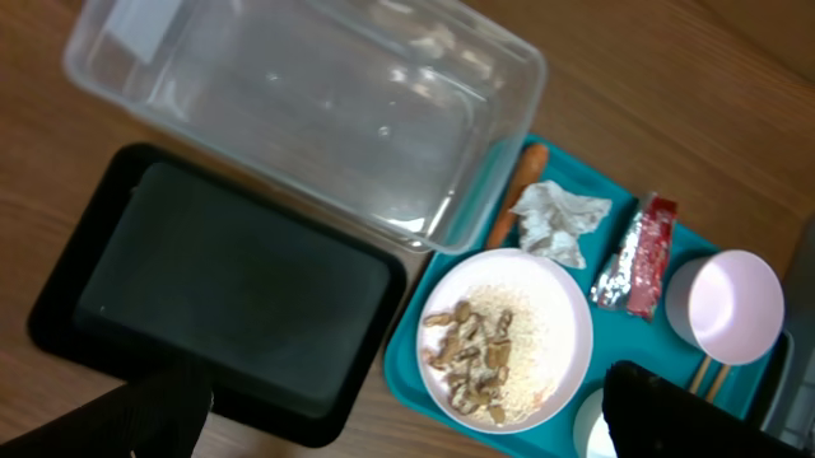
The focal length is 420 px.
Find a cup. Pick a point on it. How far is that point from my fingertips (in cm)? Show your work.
Where the fingertips would meet: at (404, 376), depth: about 9.5 cm
Cup: at (722, 294), depth: about 45.8 cm
Ahead = object depth - fingertip depth = 45.8 - 9.5 = 36.3 cm
Right of the fingertips: about 35.2 cm
Down from the fingertips: about 3.9 cm
Straight-line distance = sqrt(ahead^2 + right^2 + down^2) = sqrt(36.3^2 + 35.2^2 + 3.9^2) = 50.7 cm
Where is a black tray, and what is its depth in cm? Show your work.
Pixel: (150, 311)
Opposite edges: (73, 236), (367, 371)
Size in pixels = sqrt((367 - 73)^2 + (371 - 236)^2) = 324 px
Real size: about 28.6 cm
Depth = focal length * real size / size in pixels = 420 * 28.6 / 324 = 37.1 cm
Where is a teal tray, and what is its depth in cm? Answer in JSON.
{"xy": [634, 341], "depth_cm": 46.1}
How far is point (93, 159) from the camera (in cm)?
36.5
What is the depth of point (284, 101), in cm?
39.5
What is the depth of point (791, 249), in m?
0.505
